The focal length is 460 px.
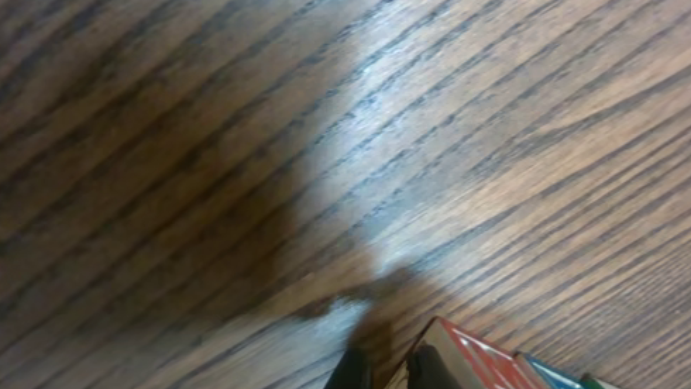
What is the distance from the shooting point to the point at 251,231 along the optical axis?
98 millimetres

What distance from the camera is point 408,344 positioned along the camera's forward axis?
0.379ft

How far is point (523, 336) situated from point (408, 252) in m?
0.046

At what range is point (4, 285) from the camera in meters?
0.091

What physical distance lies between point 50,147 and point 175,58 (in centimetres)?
2.7

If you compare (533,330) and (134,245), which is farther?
(533,330)

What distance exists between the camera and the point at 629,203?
0.383ft

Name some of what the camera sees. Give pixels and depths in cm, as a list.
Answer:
- red-bordered block (484, 371): 9.7 cm

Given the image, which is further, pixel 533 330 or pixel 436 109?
pixel 533 330

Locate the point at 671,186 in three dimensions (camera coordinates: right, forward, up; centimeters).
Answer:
(9.0, 11.8, 0.2)

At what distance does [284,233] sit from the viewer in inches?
3.90

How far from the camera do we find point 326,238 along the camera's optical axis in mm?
102

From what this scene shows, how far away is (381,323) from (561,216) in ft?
0.176

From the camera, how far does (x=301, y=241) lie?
0.330ft

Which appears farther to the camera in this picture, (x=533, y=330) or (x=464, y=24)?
(x=533, y=330)

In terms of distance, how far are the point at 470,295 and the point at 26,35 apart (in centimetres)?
10.5

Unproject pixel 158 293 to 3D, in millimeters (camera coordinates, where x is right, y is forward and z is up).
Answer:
(-39, 98, -21)

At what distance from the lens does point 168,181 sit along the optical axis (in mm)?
91
